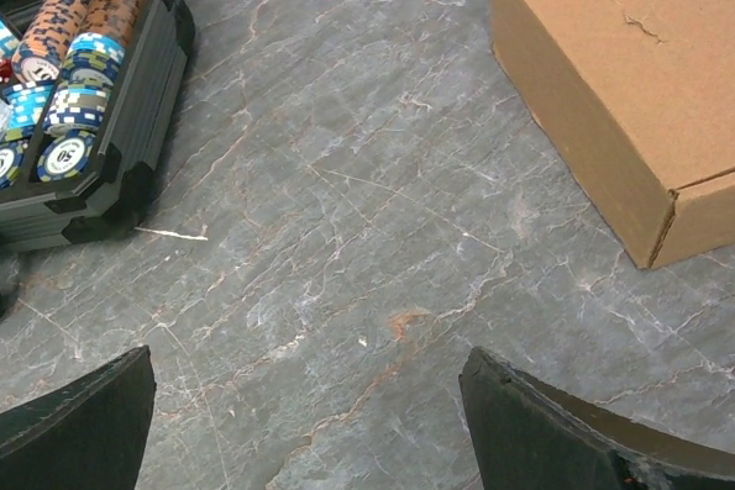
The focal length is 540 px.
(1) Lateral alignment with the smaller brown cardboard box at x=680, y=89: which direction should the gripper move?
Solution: Right.
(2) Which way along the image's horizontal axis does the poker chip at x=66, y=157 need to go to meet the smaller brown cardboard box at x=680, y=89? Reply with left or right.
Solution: Right.
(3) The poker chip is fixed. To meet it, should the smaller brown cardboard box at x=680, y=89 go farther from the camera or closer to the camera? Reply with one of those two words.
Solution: Farther.
